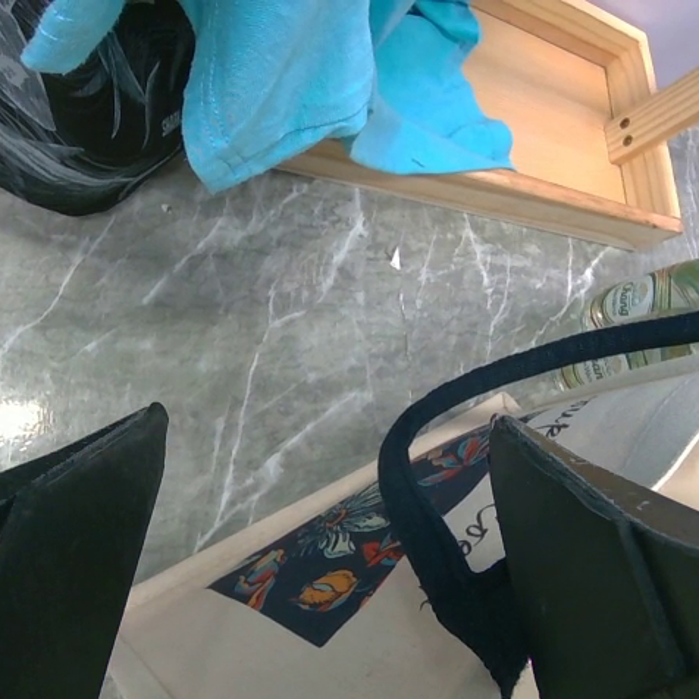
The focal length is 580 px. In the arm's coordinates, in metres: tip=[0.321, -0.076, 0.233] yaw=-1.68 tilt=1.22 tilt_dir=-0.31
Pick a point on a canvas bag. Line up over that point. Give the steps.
Canvas bag: pixel (194, 645)
Spot straight below the gripper: (152, 477)
Offset right in the picture ≈ 0.008 m
Offset up in the picture ≈ -0.077 m
Picture right, in the arm's axes = (cos(yaw), sin(yaw)) = (cos(-1.68), sin(-1.68)) = (-0.109, -0.994)
Picture up, in the arm's axes = (-sin(yaw), cos(yaw)) = (0.994, -0.109)
Move = offset right × picture right + offset up × picture up = 0.008 × (-0.109, -0.994) + (-0.077) × (0.994, -0.109) = (-0.077, 0.000) m
New position = tip + move = (0.321, -0.076) + (-0.077, 0.000) = (0.244, -0.076) m
Distance to move = √((-0.077)² + 0.000²) = 0.077 m
Lined up already (within 0.02 m)? 0.077 ≥ 0.02, so no
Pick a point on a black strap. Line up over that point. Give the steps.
Black strap: pixel (472, 602)
Spot straight below the gripper: (152, 477)
Offset right in the picture ≈ 0.038 m
Offset up in the picture ≈ -0.044 m
Picture right, in the arm's axes = (cos(yaw), sin(yaw)) = (cos(-1.68), sin(-1.68)) = (-0.109, -0.994)
Picture up, in the arm's axes = (-sin(yaw), cos(yaw)) = (0.994, -0.109)
Move = offset right × picture right + offset up × picture up = 0.038 × (-0.109, -0.994) + (-0.044) × (0.994, -0.109) = (-0.048, -0.033) m
New position = tip + move = (0.321, -0.076) + (-0.048, -0.033) = (0.273, -0.109) m
Distance to move = √((-0.048)² + (-0.033)²) = 0.058 m
Lined up already (within 0.02 m)? 0.058 ≥ 0.02, so no
